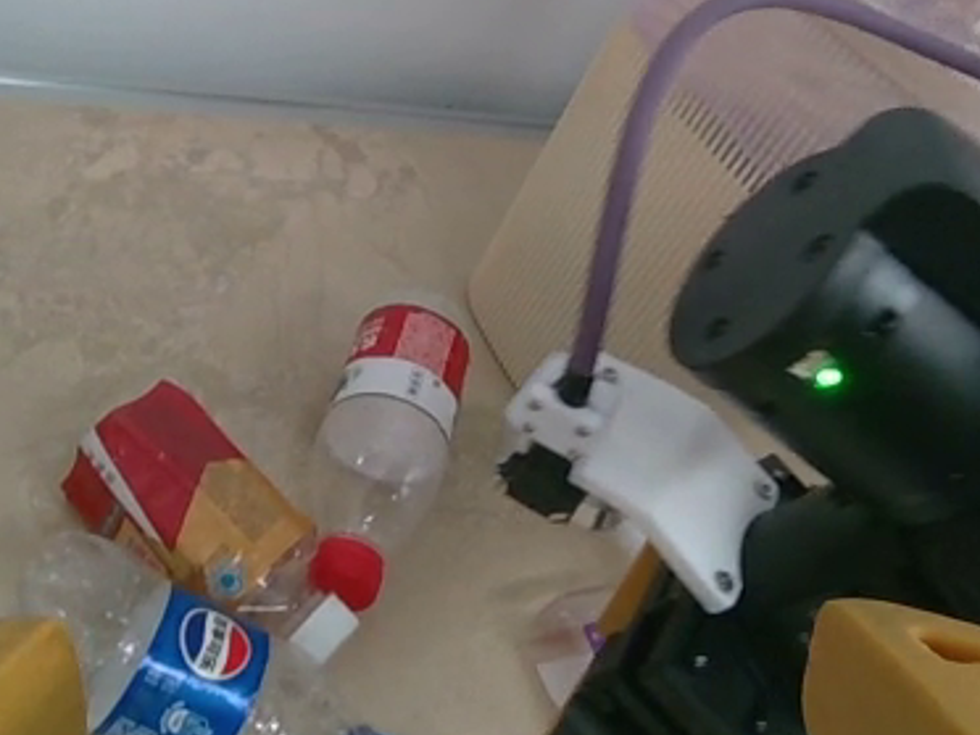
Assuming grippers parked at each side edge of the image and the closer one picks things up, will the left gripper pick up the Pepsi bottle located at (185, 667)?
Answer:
yes
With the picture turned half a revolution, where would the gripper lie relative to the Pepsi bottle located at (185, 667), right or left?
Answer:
left
